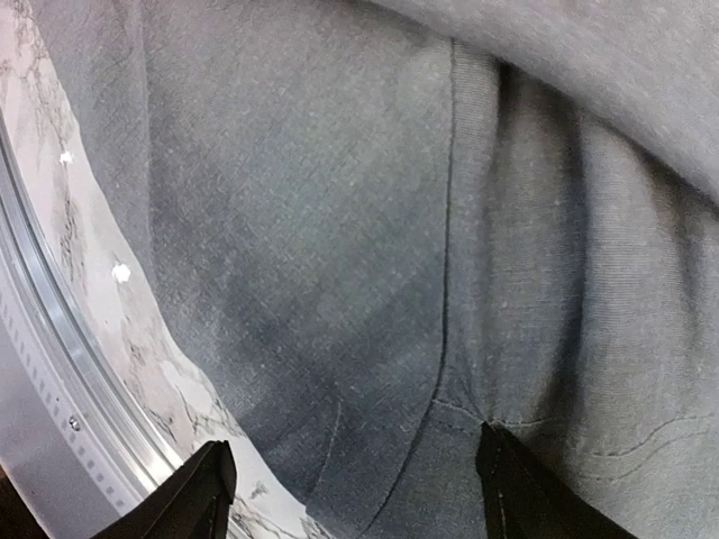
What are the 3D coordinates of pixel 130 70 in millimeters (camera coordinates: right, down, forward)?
(-80, -72, 113)

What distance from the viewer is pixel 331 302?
0.328 feet

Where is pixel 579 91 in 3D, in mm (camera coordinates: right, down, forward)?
(47, -36, 64)

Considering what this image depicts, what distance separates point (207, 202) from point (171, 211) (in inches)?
0.69

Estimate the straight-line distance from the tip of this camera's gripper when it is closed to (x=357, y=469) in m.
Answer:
0.018

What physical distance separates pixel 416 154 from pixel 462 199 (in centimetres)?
1.5

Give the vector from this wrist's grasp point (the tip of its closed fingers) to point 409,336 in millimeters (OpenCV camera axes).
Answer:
(14, -35, 1)

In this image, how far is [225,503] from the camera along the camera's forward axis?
0.085 meters

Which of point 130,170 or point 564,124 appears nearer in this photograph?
point 564,124

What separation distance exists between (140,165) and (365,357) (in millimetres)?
100

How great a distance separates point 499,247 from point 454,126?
29 mm

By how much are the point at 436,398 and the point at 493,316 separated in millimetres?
27

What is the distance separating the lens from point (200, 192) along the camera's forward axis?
0.110m

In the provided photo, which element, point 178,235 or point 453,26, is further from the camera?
point 178,235

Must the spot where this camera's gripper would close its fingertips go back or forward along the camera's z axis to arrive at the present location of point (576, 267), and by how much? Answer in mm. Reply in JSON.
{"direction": "back", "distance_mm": 18}

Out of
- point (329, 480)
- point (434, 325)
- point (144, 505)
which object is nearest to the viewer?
point (144, 505)

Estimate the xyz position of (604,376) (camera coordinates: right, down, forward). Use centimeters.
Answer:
(5.8, 2.5, 7.2)

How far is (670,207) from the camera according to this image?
0.209ft

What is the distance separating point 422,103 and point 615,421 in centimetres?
8.8

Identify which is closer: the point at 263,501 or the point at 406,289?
the point at 406,289

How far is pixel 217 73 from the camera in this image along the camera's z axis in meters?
0.100

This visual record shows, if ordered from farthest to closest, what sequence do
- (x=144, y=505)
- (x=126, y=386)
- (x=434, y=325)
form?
(x=126, y=386), (x=434, y=325), (x=144, y=505)

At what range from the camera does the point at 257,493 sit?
5.19 inches

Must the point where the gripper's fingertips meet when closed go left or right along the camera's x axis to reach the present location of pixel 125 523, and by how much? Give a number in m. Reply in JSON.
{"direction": "left", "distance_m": 0.045}

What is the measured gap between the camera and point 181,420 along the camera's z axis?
0.454ft

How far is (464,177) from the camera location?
0.082 m

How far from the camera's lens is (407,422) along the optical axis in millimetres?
99
